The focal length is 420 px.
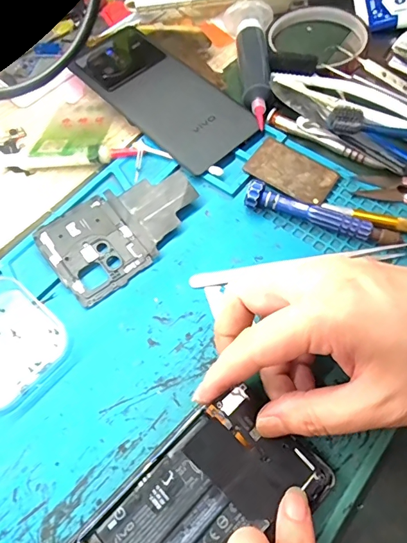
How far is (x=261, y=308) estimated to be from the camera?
208 millimetres

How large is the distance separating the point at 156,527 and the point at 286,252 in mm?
172

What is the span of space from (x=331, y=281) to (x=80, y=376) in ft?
0.500

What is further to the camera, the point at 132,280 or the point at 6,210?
the point at 6,210

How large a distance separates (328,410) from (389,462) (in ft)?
0.204

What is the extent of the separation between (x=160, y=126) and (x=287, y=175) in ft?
0.338

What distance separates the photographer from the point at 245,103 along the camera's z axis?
1.087 ft

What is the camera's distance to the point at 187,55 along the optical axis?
35.7 cm

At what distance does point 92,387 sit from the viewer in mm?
240

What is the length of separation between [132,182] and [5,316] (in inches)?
4.89

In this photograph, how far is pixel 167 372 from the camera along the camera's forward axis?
0.795 ft

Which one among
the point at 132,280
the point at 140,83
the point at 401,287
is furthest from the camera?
the point at 140,83

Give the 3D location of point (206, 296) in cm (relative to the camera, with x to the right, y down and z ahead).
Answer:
(0.2, 1.6, 26.2)

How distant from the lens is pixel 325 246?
0.276 m

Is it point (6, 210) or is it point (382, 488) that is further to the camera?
point (6, 210)

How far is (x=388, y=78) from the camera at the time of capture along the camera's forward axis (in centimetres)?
33.4

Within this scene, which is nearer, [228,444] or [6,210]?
[228,444]

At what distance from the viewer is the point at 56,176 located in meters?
0.318

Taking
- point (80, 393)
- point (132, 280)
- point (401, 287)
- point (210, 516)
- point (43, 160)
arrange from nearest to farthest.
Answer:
point (401, 287), point (210, 516), point (80, 393), point (132, 280), point (43, 160)

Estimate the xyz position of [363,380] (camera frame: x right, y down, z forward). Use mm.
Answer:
(67, 46, 176)

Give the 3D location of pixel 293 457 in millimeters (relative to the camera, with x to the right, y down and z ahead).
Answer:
(44, 92, 209)

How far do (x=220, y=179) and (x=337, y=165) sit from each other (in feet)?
0.284

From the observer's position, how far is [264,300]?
0.676ft
